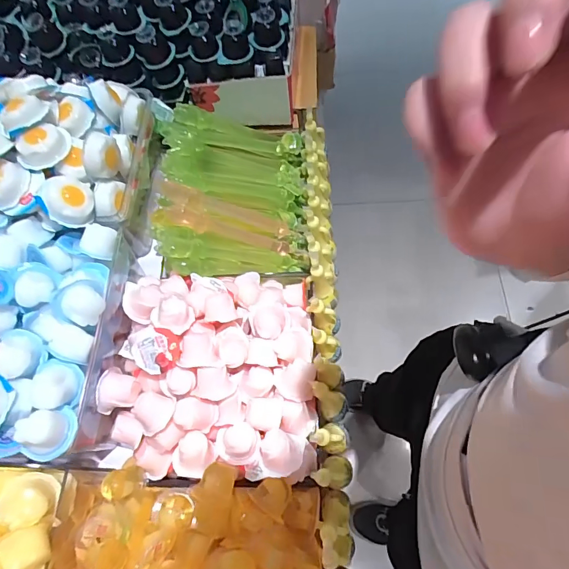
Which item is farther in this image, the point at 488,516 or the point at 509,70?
the point at 488,516

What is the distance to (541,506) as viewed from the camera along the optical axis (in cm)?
28.9

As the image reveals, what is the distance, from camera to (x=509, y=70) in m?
0.126

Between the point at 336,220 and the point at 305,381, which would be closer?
the point at 305,381

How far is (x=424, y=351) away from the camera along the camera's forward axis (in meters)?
0.749

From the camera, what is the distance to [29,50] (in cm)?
69.4

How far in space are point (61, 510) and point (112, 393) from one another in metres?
0.136

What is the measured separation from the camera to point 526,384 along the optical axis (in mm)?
350

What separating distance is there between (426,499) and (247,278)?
1.272ft

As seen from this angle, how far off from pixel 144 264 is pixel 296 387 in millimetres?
356

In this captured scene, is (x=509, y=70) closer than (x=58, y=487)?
Yes

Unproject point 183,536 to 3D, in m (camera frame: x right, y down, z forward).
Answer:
(-0.120, 0.300, 0.492)

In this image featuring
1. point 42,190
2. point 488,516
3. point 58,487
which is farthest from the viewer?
point 42,190

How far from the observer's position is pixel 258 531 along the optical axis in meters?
0.504

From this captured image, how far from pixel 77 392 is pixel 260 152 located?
20.19 inches

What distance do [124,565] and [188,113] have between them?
0.669 m

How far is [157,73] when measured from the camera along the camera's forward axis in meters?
0.716

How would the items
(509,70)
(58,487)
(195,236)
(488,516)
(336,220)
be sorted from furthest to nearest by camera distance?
(336,220), (195,236), (58,487), (488,516), (509,70)

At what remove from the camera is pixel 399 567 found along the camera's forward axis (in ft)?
2.808

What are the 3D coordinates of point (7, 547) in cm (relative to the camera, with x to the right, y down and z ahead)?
(-27.2, 25.8, 40.6)

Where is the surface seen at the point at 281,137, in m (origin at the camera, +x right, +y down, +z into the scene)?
(-0.006, -0.278, 0.779)

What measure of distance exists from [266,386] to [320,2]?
31.82 inches

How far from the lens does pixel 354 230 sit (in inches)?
69.26
